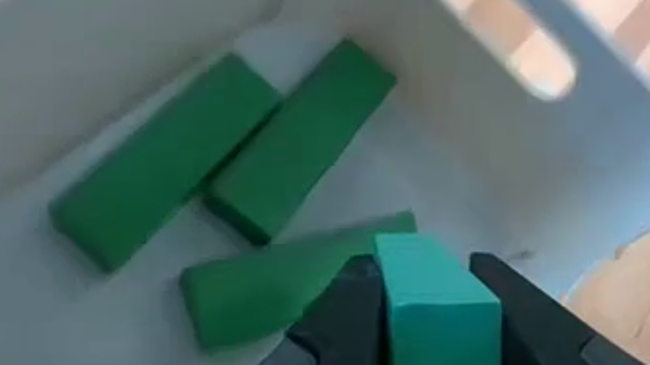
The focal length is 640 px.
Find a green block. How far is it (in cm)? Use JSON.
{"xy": [133, 192], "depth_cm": 18.2}
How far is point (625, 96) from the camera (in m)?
0.18
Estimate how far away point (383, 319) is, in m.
0.08
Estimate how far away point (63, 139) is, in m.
0.18
